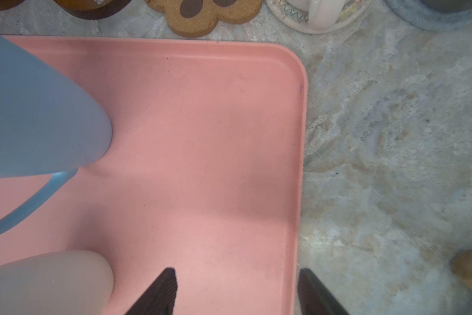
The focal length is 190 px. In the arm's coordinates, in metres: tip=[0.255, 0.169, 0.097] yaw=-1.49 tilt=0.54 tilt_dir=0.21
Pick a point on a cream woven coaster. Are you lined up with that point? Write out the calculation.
Cream woven coaster: pixel (292, 20)
Going straight down, the gripper lands at: (247, 234)
Gap right in the picture ≈ 0.042 m
Gap up in the picture ≈ 0.185 m
Picture right, in the arm's axes = (cos(yaw), sin(yaw)) = (cos(-1.49), sin(-1.49)) = (0.081, -0.997)
Picture up, in the arm's axes = (-sin(yaw), cos(yaw)) = (0.997, 0.081)
Move = gap right × picture right + gap up × picture up = 0.042 × (0.081, -0.997) + 0.185 × (0.997, 0.081) = (0.188, -0.027) m
Target = tip + move = (0.255, 0.169) + (0.188, -0.027) = (0.443, 0.142) m
Distance to move = √(0.188² + (-0.027)²) = 0.190 m
Lined up (within 0.02 m)? 0.190 ≥ 0.02, so no
